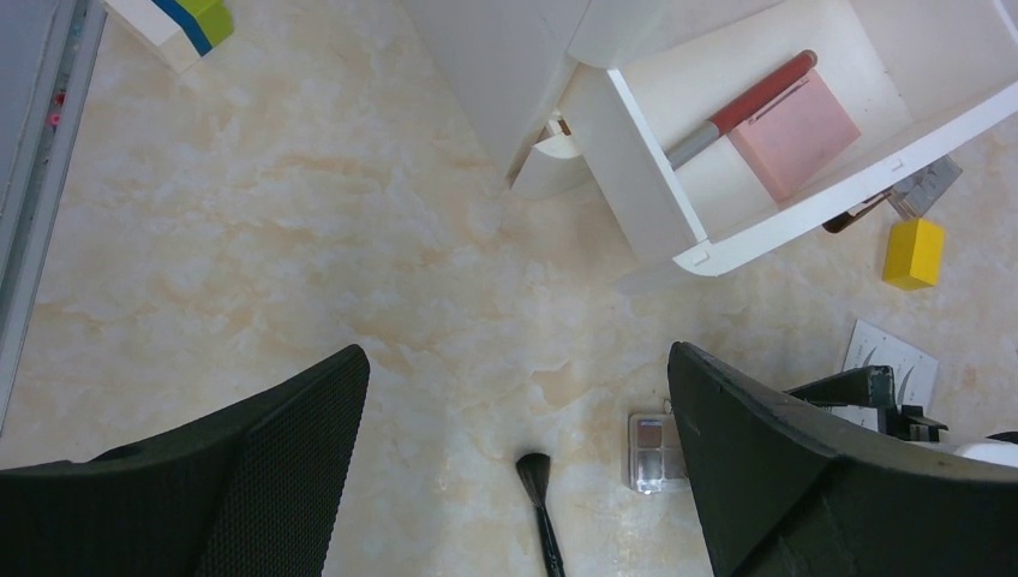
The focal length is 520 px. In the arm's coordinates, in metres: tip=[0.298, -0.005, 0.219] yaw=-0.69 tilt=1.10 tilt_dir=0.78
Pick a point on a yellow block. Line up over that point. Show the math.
Yellow block: at (910, 267)
Where the gripper would land: (459, 384)
Gap right in the picture ≈ 0.348 m
Gap up in the picture ≈ 0.091 m
Picture right, in the arm's axes = (cos(yaw), sin(yaw)) = (cos(-0.69), sin(-0.69)) = (0.771, -0.637)
Picture up, in the arm's axes = (-sin(yaw), cos(yaw)) = (0.637, 0.771)
Move = gap right × picture right + gap up × picture up = 0.348 × (0.771, -0.637) + 0.091 × (0.637, 0.771) = (0.326, -0.152) m
New position = tip + move = (0.298, -0.005) + (0.326, -0.152) = (0.624, -0.157) m
Distance to move = √(0.326² + (-0.152)²) = 0.360 m
Lined up already (within 0.02 m)? 0.360 ≥ 0.02, so no
